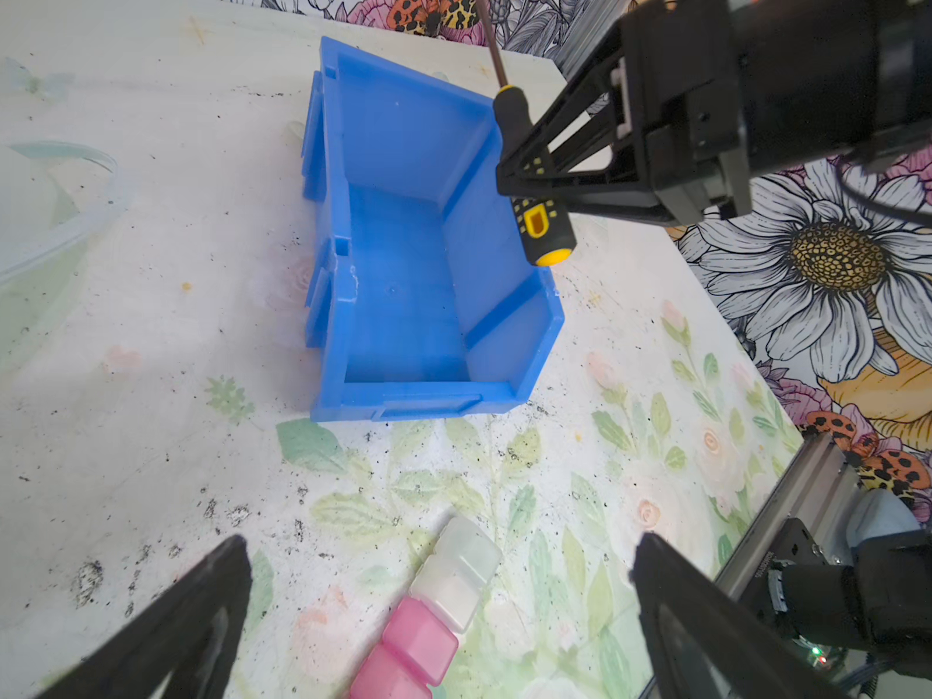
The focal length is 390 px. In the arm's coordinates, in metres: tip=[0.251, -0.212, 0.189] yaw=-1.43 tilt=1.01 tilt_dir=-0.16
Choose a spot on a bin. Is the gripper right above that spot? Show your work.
Bin: at (419, 402)
Going straight down, the gripper lands at: (327, 559)
Gap right in the picture ≈ 0.038 m
Gap up in the picture ≈ 0.083 m
Picture right, in the arm's axes = (cos(yaw), sin(yaw)) = (cos(-1.43), sin(-1.43)) = (0.140, -0.990)
Picture up, in the arm's axes = (-sin(yaw), cos(yaw)) = (0.990, 0.140)
Move = gap right * picture right + gap up * picture up = 0.038 * (0.140, -0.990) + 0.083 * (0.990, 0.140) = (0.087, -0.026) m
Target = tip + move = (0.251, -0.212) + (0.087, -0.026) = (0.338, -0.238) m
Length of the move = sqrt(0.087^2 + (-0.026)^2) = 0.091 m
Lined up (within 0.02 m)? 0.091 >= 0.02, so no
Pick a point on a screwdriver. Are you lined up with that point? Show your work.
Screwdriver: at (512, 118)
Going straight down, the gripper lands at: (327, 559)
Gap right in the picture ≈ 0.042 m
Gap up in the picture ≈ 0.193 m
Picture right, in the arm's axes = (cos(yaw), sin(yaw)) = (cos(-1.43), sin(-1.43)) = (0.140, -0.990)
Picture up, in the arm's axes = (-sin(yaw), cos(yaw)) = (0.990, 0.140)
Move = gap right * picture right + gap up * picture up = 0.042 * (0.140, -0.990) + 0.193 * (0.990, 0.140) = (0.197, -0.015) m
Target = tip + move = (0.251, -0.212) + (0.197, -0.015) = (0.448, -0.227) m
Length of the move = sqrt(0.197^2 + (-0.015)^2) = 0.198 m
Lined up (within 0.02 m)? 0.198 >= 0.02, so no
